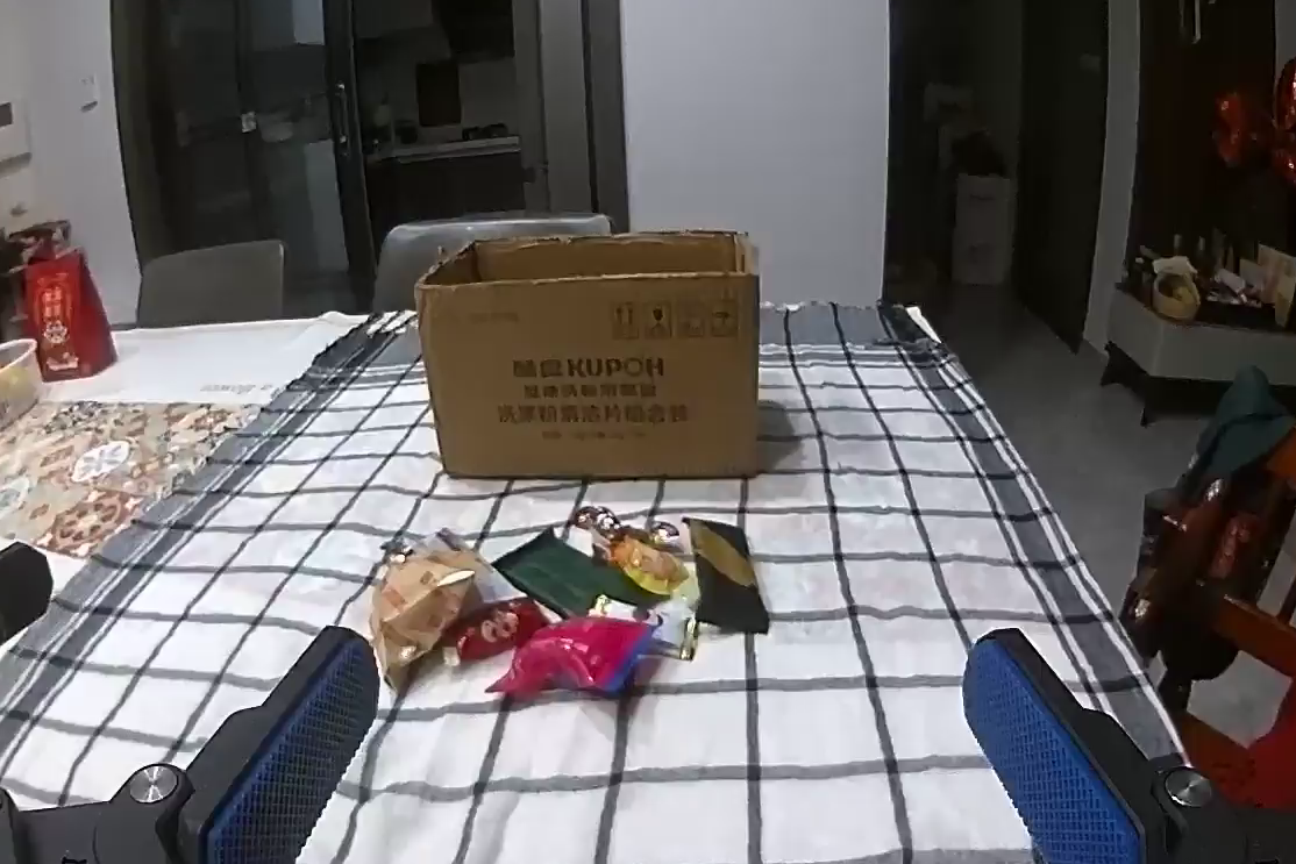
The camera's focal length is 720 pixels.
Operator: Any idea how wide the cardboard box near (x=574, y=355) is?
A: 9.0 inches
B: 16.3 inches
Robot: A
Operator: Distance from the cardboard box near (x=574, y=355) to the red gift bag near (x=69, y=323)?
A: 34.7 inches
B: 16.6 inches
Robot: A
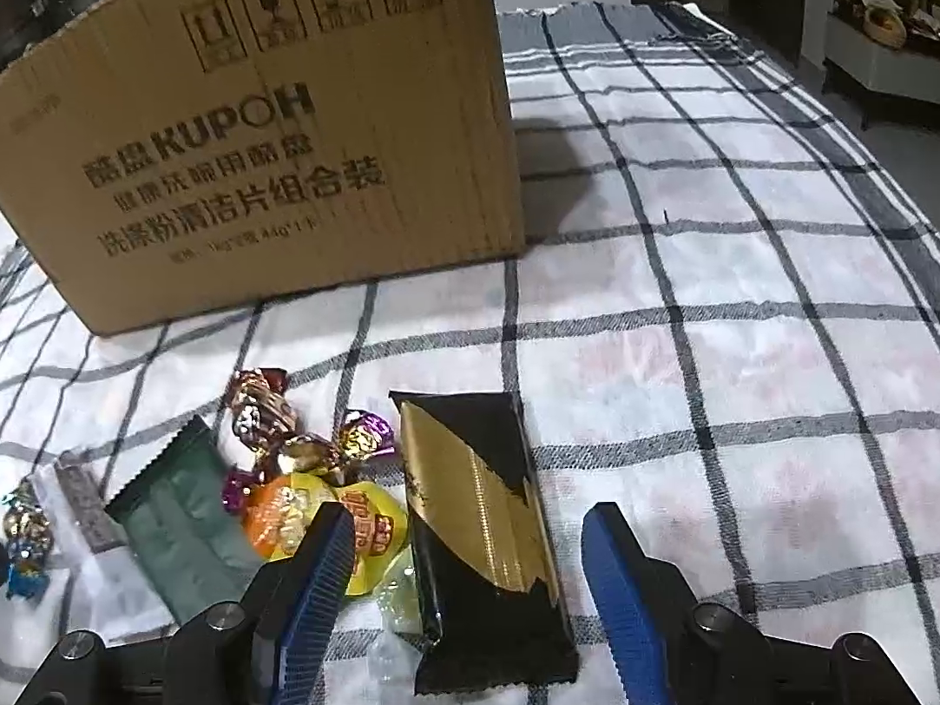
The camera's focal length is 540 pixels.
Operator: Any idea how wide the dark gold-edged packet near (x=496, y=622) is?
A: 2.9 inches
B: 1.4 inches
C: 0.7 inches
Robot: B
Operator: Distance from the patterned cloth near (x=742, y=345) to the dark gold-edged packet near (x=496, y=622)?
A: 5.0 inches
B: 9.8 inches
Robot: A
